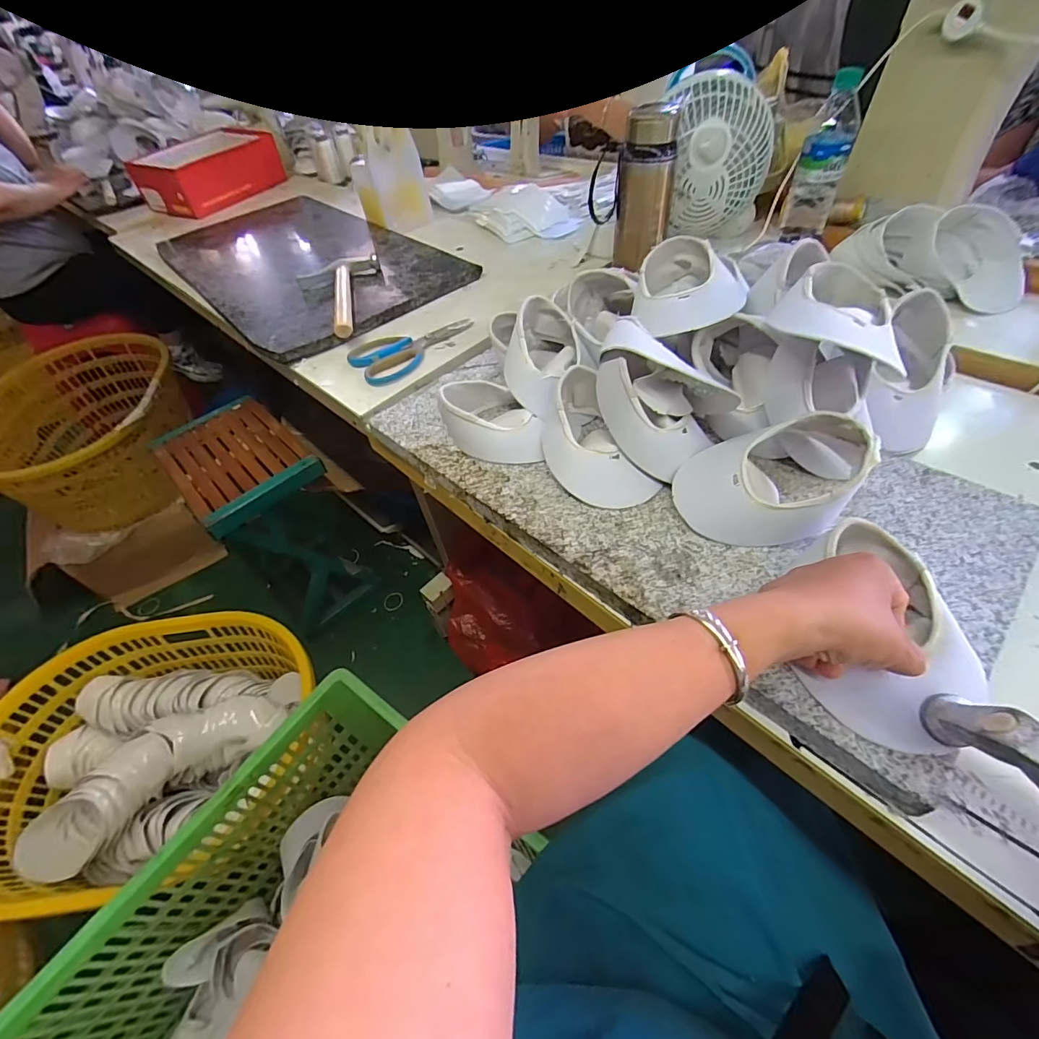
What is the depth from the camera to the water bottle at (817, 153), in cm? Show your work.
Opposite edges: (853, 66), (793, 241)
Physical size across the view ~ 26.2 cm
Apparent size = sqrt((853 - 793)**2 + (241 - 66)**2) = 185 px
Focal length ~ 480 px
Depth = focal length * physical size / apparent size = 480 * 26.2 / 185 = 68.0 cm
